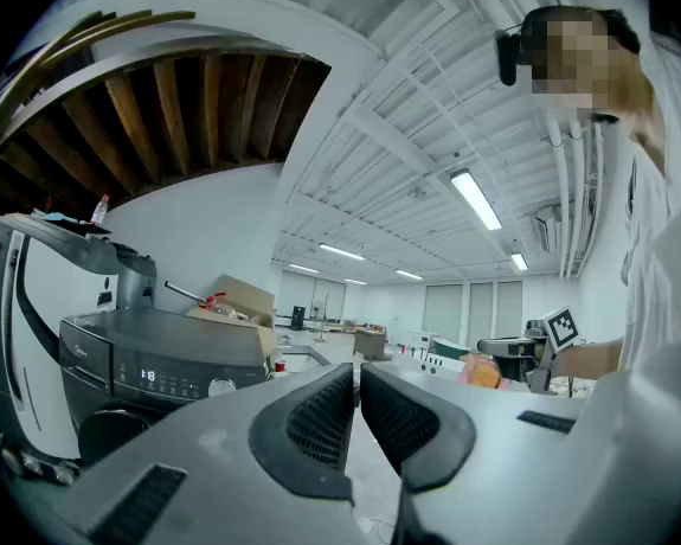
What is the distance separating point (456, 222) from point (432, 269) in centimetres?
226.7

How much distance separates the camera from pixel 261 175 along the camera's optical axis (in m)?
1.767

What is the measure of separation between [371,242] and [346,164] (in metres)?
2.110

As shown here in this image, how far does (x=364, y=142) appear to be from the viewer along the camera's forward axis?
1.527 m

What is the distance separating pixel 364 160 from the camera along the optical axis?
5.809ft

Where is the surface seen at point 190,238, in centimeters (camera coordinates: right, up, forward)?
(-139.3, 31.7, 138.9)

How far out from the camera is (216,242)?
1530 mm

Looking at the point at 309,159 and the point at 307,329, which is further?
the point at 307,329

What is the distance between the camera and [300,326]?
19.123ft

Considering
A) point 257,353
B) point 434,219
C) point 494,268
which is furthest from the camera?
point 494,268

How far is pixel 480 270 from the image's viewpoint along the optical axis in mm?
3790

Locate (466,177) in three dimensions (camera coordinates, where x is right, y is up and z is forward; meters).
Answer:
(1.056, 0.828, 1.219)

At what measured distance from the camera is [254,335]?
67.7 cm

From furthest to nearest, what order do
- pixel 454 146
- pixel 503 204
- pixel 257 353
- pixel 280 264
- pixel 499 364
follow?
pixel 280 264 → pixel 503 204 → pixel 454 146 → pixel 257 353 → pixel 499 364

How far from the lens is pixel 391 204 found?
2.456 meters

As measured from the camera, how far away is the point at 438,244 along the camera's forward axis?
3.333 metres

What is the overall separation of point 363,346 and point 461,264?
10.893ft

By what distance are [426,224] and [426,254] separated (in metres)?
1.230

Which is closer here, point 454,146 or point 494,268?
point 454,146

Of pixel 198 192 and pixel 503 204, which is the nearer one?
pixel 198 192

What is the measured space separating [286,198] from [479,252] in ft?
12.783

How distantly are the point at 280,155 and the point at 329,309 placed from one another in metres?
4.611

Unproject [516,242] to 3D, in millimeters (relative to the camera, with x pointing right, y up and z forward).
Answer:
(3264, 593, 2435)
